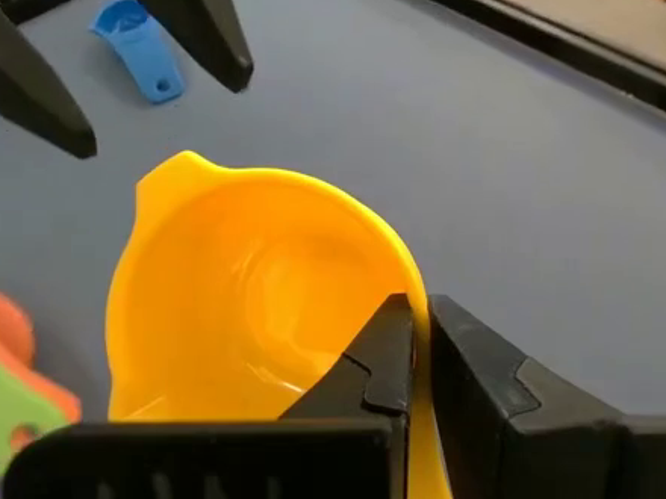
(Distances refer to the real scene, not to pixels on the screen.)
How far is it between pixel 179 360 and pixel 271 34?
1.196 feet

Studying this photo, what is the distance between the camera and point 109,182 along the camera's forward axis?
0.357 m

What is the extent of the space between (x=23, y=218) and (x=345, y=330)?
0.299m

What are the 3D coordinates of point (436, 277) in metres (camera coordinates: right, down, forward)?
(0.058, 0.015, 0.271)

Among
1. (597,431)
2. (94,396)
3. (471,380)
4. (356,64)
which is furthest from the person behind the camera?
(356,64)

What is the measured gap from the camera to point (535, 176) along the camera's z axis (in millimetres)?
299

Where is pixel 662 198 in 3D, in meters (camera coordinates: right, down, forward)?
(0.195, -0.030, 0.274)

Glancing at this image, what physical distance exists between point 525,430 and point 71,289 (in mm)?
310

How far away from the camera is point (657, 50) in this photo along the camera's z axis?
1.370m

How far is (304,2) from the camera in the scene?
458mm

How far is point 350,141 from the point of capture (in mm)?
342

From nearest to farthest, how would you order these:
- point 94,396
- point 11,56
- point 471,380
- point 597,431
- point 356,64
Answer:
point 597,431 → point 471,380 → point 11,56 → point 94,396 → point 356,64

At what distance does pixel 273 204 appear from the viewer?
0.445 ft

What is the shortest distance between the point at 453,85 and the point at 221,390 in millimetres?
295

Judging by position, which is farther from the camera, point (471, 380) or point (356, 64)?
point (356, 64)

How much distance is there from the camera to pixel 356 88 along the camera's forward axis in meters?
0.373

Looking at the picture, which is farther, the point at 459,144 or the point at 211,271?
the point at 459,144

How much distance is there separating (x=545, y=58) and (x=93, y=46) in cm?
39.4

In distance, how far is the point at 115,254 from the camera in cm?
31.8

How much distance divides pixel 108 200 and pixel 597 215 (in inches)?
12.31

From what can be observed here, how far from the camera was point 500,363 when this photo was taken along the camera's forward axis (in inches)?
2.78

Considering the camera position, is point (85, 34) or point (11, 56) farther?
point (85, 34)

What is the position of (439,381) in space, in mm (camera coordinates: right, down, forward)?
(19, 24, 88)
